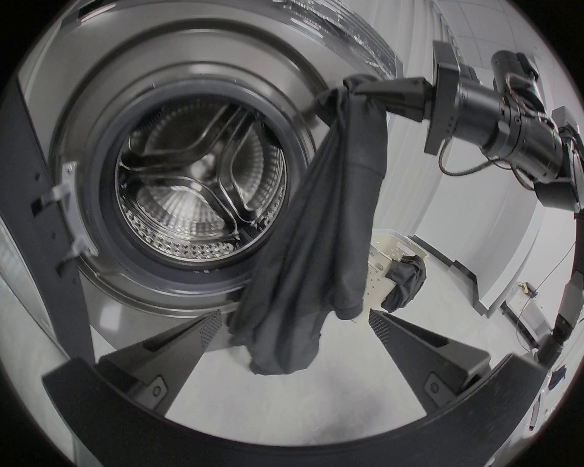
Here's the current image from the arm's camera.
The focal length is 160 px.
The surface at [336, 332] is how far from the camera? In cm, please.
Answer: That's 58.1 cm.
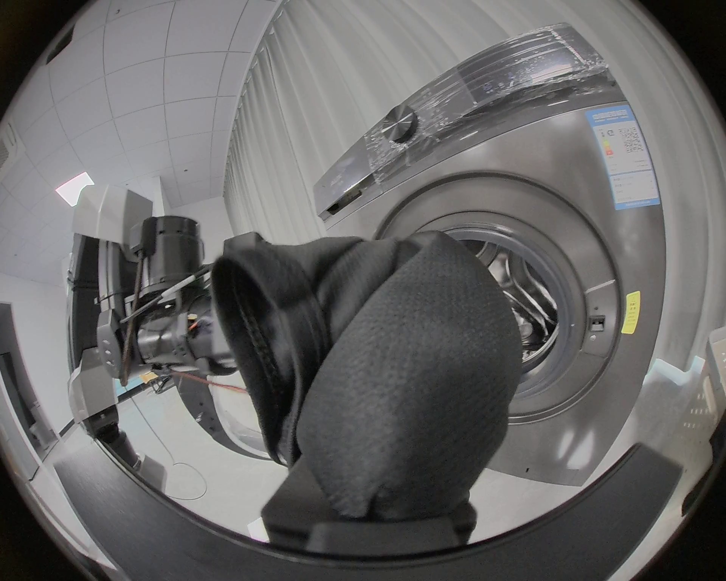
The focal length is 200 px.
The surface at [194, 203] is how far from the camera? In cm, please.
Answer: That's 304.7 cm.
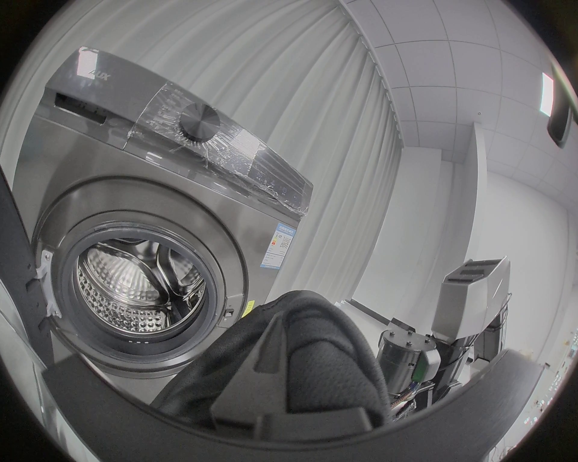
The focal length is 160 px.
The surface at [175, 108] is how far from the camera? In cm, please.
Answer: That's 15.8 cm.
